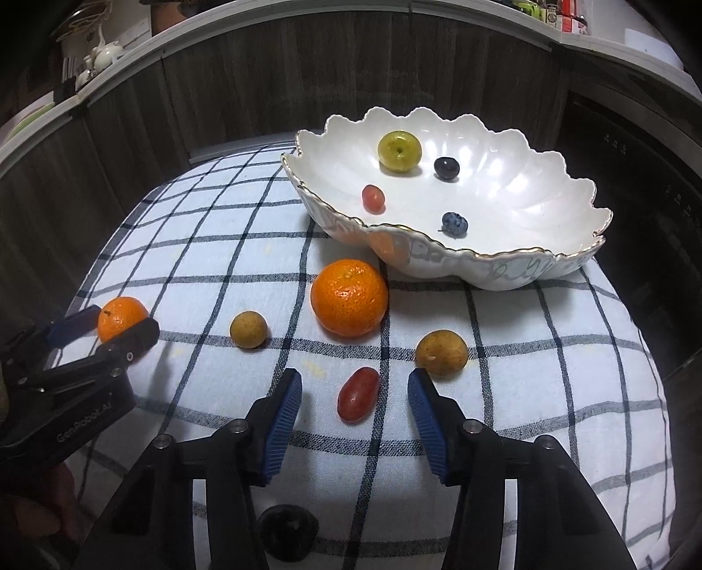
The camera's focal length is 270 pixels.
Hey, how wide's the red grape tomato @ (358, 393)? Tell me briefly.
Around 0.019m across.
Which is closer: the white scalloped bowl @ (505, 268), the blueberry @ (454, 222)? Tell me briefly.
Going with the white scalloped bowl.
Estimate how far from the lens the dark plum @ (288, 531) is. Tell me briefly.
The dark plum @ (288, 531) sits about 0.079m away.
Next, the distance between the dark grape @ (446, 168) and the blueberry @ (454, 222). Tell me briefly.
It's about 0.101m.
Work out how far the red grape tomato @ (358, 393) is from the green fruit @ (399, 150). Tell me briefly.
Straight line: 0.240m.
